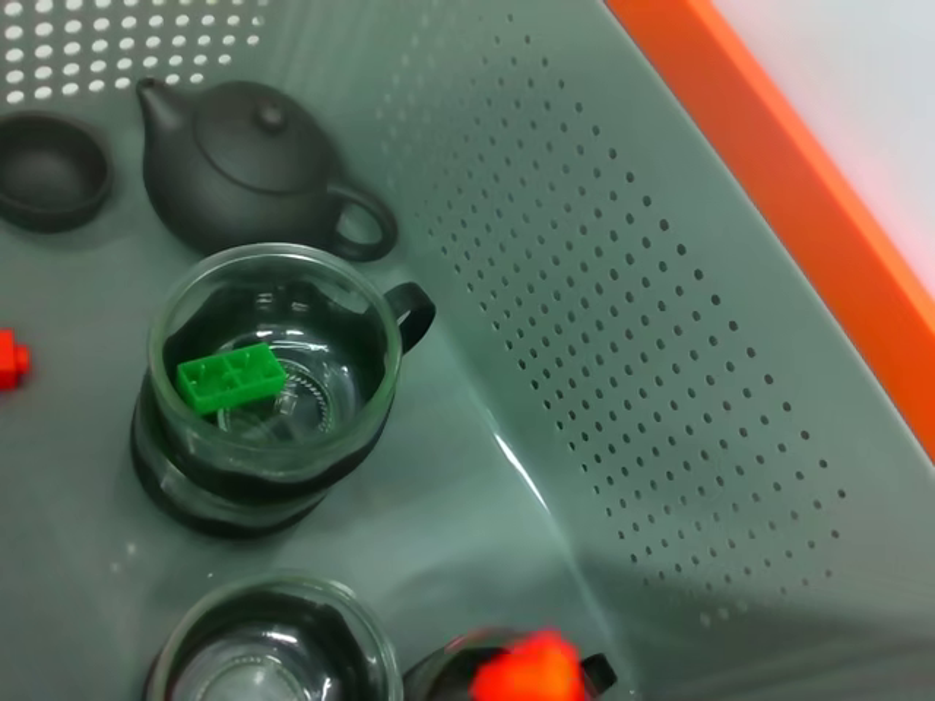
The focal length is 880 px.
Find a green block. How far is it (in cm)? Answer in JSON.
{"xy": [228, 376], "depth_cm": 27.8}
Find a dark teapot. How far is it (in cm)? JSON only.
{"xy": [247, 155], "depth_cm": 34.3}
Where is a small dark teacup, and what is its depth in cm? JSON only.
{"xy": [50, 167], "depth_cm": 34.6}
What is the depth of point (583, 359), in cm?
34.5
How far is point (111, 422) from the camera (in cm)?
33.0
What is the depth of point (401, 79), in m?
0.361
